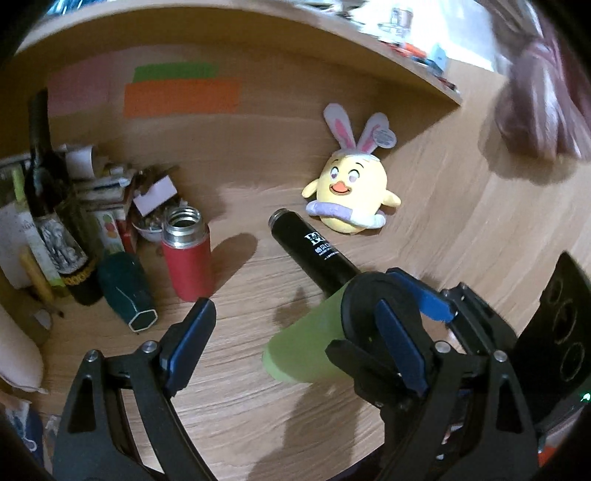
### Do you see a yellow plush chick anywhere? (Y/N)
Y

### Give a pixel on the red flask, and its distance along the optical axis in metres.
(188, 255), 0.230 m

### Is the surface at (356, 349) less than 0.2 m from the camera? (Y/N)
Y

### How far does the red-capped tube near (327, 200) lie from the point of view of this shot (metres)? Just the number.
not in view

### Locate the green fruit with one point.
not in frame

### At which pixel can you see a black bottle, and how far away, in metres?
(314, 252), 0.345 m

